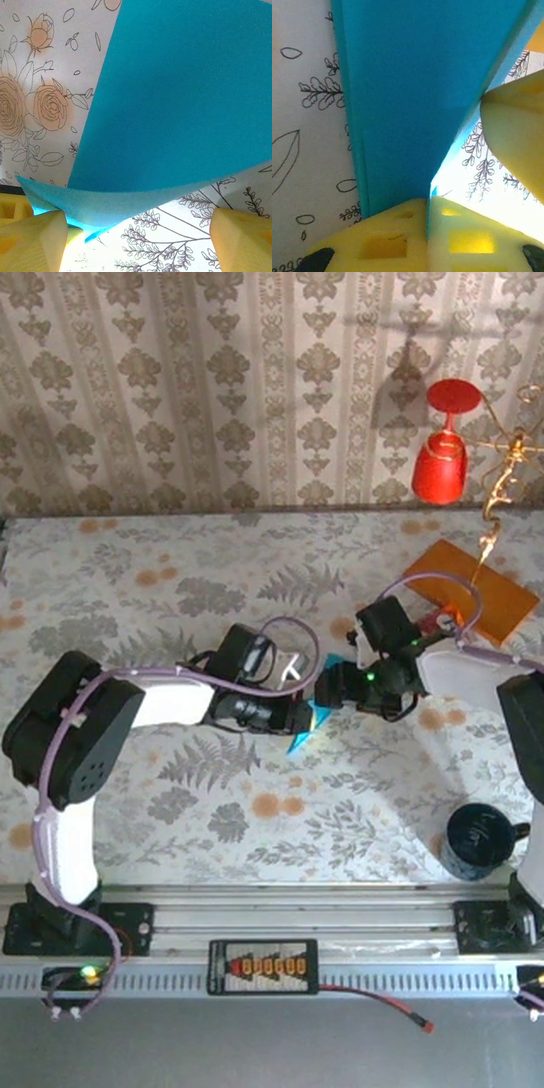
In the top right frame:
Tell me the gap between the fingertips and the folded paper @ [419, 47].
My estimate: 0.052 m.

